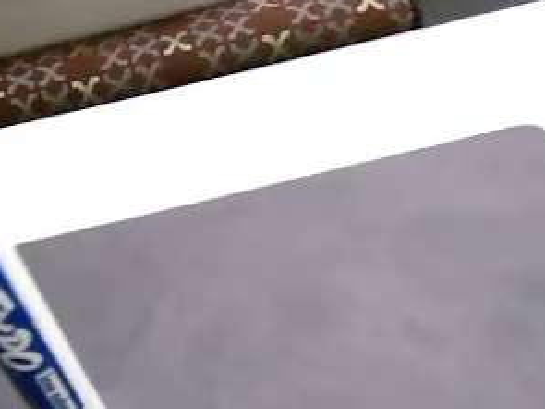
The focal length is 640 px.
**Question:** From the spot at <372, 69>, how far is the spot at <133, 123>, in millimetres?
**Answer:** 108

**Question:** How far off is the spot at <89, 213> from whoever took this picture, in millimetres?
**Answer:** 247

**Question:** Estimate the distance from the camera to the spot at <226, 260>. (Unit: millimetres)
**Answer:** 225

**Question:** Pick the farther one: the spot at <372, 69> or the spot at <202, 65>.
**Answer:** spot at <202, 65>

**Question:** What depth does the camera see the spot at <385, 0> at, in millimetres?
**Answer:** 627

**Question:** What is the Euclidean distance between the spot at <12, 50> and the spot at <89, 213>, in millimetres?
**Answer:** 439

